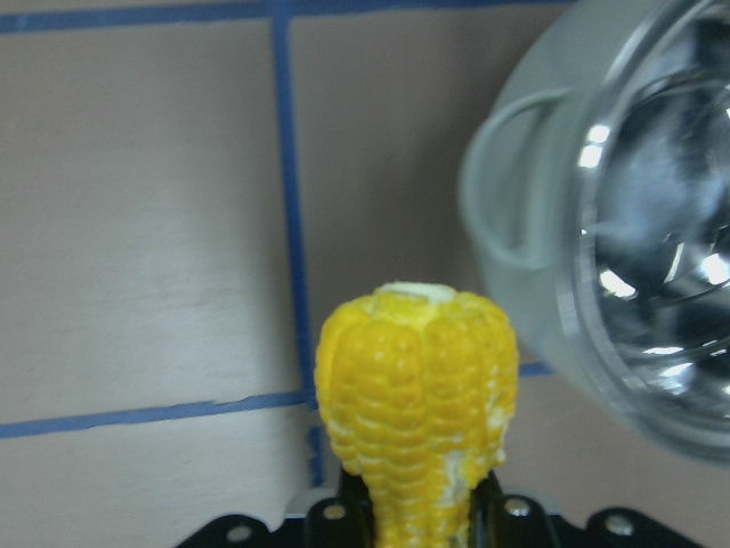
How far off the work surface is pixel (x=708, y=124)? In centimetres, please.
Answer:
4.9
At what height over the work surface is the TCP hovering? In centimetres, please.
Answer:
18.2
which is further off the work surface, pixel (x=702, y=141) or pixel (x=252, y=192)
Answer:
pixel (x=702, y=141)
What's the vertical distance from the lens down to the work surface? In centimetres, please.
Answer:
32.4
